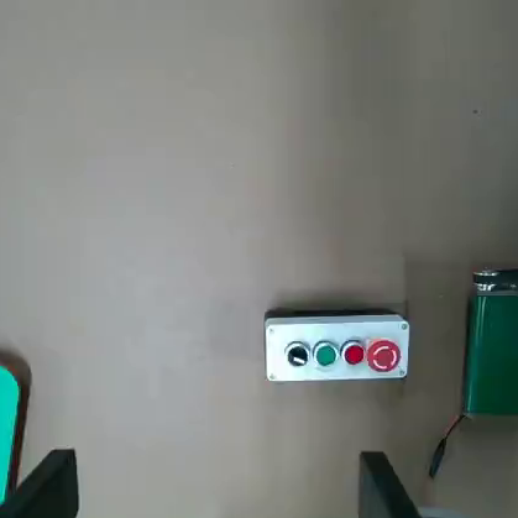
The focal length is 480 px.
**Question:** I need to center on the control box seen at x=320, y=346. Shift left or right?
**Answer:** Confirmed: right.

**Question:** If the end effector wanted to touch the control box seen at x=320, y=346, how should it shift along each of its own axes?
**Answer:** Go 8.8 cm to the right, 5.2 cm down and 40.7 cm forward.

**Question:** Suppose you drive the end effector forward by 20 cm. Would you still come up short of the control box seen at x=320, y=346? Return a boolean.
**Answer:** true

